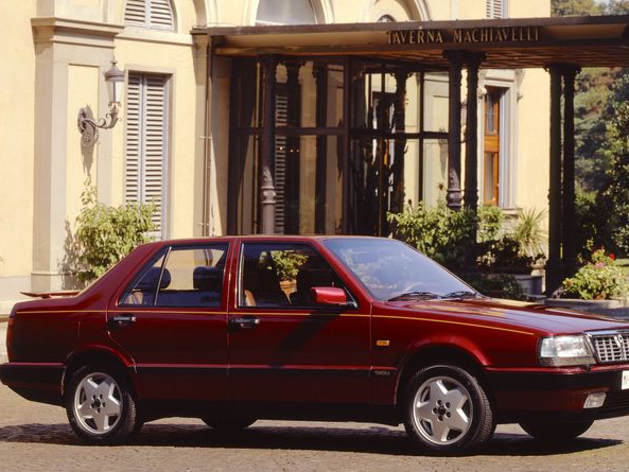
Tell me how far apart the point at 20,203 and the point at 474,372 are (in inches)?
518

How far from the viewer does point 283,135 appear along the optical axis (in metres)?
27.3

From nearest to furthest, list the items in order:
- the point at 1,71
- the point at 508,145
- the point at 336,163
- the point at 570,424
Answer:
the point at 570,424 < the point at 1,71 < the point at 336,163 < the point at 508,145

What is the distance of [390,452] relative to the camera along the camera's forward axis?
36.3 ft

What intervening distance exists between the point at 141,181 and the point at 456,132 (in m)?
4.99

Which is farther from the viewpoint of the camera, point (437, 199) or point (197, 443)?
point (437, 199)

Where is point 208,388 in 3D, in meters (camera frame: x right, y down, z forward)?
(-0.75, 1.08, 11.44)

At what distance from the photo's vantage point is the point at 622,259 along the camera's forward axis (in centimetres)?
5415

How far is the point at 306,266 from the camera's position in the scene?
11439 mm

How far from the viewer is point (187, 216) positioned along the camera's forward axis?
26.5 m

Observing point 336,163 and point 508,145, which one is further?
point 508,145

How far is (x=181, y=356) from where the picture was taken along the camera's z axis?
37.9ft

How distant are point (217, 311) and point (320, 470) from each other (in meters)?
1.74

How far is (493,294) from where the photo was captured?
2530 centimetres

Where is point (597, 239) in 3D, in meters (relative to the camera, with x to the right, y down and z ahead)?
(5.12, 0.06, 29.25)

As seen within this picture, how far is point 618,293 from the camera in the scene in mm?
27621

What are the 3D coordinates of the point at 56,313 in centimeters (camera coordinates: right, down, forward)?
(-191, 57, 1201)

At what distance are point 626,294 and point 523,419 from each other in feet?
58.5

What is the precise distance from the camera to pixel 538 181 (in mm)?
36482

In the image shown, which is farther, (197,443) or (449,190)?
(449,190)

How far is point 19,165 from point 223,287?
38.4 ft

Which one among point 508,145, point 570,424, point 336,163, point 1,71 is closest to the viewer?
point 570,424

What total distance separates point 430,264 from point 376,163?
15879 mm
